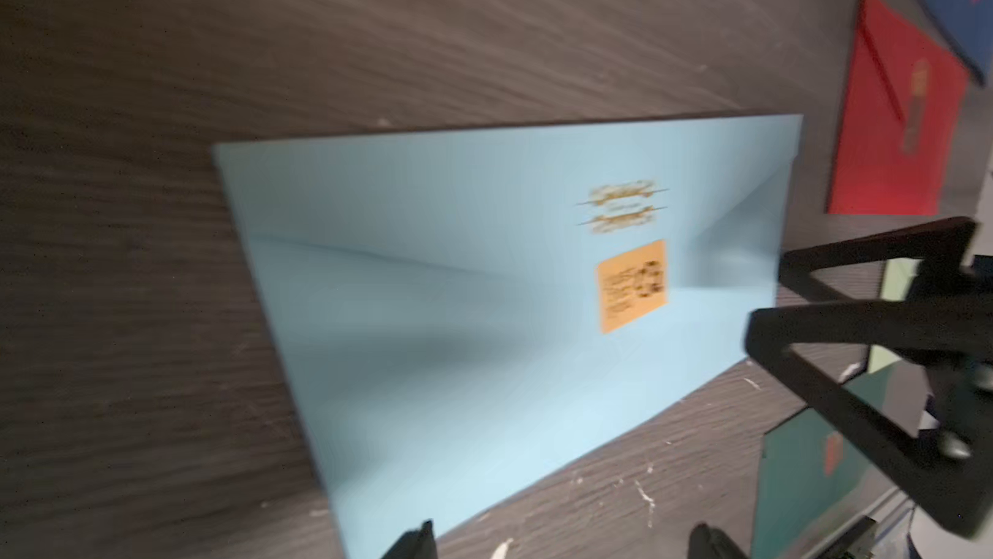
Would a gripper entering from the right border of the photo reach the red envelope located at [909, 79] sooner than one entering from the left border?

yes

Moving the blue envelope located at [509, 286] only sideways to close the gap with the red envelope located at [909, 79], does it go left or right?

right

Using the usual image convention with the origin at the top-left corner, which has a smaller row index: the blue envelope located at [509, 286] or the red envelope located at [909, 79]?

the red envelope

